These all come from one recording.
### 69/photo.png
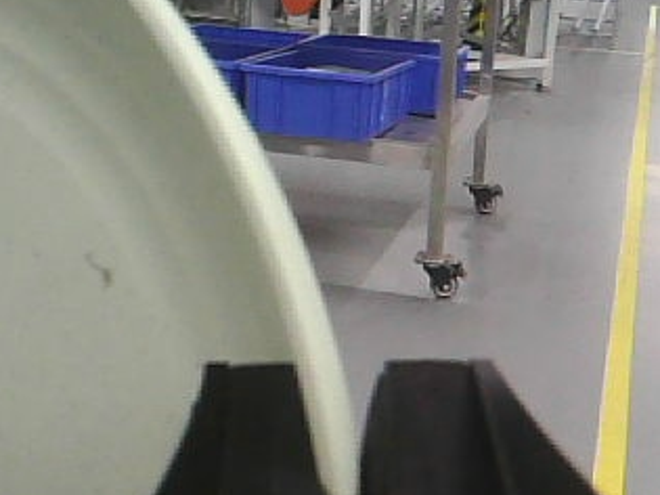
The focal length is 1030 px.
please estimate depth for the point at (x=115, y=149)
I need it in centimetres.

The depth is 13.7 cm.

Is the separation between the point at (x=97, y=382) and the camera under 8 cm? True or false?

false

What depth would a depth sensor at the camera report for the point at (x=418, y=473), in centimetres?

It's roughly 9.5 cm from the lens.

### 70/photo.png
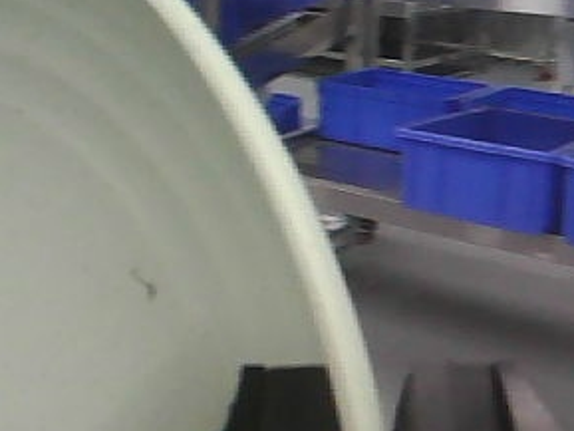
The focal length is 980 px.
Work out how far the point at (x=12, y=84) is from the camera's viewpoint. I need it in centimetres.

Roughly 15.1 cm.

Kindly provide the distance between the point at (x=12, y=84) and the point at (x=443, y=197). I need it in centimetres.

About 201.6 cm apart.

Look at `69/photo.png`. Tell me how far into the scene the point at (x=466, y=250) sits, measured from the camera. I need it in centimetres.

Maybe 282.7 cm.

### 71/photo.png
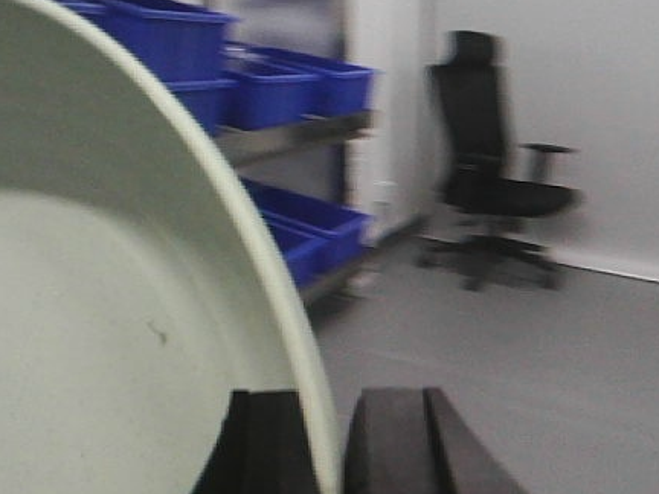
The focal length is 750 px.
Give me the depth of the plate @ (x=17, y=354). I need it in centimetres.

It's about 16.0 cm away.

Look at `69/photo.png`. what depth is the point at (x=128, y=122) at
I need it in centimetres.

Roughly 13.3 cm.

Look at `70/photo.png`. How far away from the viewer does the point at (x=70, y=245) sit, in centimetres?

About 15.4 cm from the camera.

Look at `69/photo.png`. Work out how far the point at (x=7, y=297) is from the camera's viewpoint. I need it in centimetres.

The camera is 14.8 cm from the point at (x=7, y=297).

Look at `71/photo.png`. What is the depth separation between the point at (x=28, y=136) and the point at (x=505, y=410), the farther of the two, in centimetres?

That's about 192.7 cm.

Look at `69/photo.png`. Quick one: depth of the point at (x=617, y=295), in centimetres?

The camera is 257.9 cm from the point at (x=617, y=295).

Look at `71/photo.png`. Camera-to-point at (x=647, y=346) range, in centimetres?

About 252.2 cm.

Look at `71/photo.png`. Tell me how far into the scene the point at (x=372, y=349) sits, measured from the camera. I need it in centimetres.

Its depth is about 241.6 cm.

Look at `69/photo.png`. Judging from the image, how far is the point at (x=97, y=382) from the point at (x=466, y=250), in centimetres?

The distance is about 271.3 cm.

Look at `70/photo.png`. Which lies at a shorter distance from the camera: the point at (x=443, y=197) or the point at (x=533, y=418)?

It looks like the point at (x=533, y=418) is nearer.

